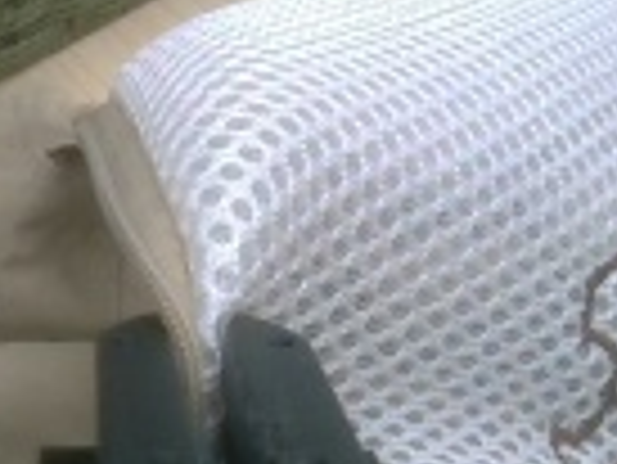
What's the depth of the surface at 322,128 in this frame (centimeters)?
14.9 cm
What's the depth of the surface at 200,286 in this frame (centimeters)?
10.7 cm
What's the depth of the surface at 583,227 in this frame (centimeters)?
18.8 cm
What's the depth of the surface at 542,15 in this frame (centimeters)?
20.3 cm
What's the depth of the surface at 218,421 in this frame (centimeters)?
9.5 cm
